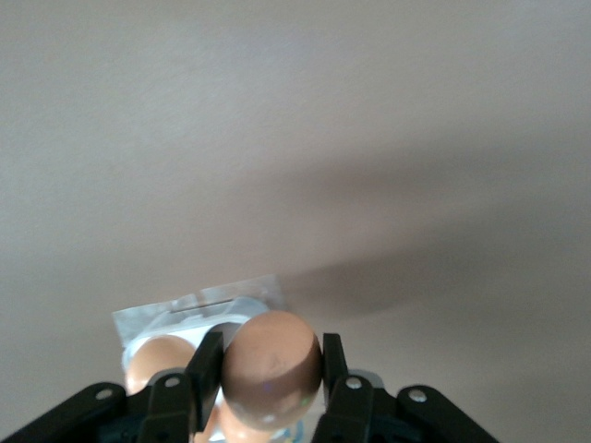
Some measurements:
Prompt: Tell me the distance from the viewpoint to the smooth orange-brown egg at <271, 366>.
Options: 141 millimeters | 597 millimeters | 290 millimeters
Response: 141 millimeters

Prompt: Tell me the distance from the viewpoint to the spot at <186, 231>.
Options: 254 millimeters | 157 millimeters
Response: 254 millimeters

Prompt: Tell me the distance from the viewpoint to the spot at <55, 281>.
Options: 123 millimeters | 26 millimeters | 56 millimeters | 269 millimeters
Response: 269 millimeters

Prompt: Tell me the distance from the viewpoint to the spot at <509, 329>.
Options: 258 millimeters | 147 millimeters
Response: 258 millimeters

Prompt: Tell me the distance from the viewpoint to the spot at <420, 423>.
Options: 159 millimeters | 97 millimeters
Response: 97 millimeters

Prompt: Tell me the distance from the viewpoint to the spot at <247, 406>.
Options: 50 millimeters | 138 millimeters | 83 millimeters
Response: 138 millimeters

